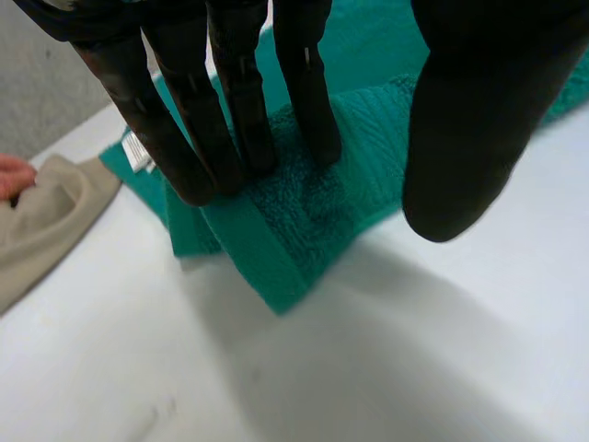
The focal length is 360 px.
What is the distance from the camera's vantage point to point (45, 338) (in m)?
0.216

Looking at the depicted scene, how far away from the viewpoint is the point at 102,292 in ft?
0.737

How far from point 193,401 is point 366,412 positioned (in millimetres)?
72

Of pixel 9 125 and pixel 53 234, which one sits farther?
pixel 9 125

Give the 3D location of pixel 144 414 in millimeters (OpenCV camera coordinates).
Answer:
(-65, 82, 153)

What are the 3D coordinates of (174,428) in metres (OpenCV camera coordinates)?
(-0.048, 0.082, 0.143)

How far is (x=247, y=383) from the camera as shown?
0.144 m

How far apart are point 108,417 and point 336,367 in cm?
10.7

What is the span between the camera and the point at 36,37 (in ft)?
1.720

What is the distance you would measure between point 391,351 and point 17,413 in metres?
0.192

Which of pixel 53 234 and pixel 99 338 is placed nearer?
pixel 99 338

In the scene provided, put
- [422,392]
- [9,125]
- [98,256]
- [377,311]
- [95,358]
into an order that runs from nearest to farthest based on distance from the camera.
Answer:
[422,392], [377,311], [95,358], [98,256], [9,125]

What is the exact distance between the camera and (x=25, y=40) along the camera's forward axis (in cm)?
51.7

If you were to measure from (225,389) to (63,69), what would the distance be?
61.2cm

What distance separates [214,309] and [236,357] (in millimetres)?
31

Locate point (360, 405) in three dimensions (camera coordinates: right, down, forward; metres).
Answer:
(0.022, 0.062, 0.122)

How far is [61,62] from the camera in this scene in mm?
552

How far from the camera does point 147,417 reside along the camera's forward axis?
0.152 metres

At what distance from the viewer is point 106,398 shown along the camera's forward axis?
6.59 inches

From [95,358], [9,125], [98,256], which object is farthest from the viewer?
[9,125]

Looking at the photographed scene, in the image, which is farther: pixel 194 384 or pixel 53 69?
pixel 53 69

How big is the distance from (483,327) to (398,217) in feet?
0.198

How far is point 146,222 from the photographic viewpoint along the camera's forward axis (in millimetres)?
261
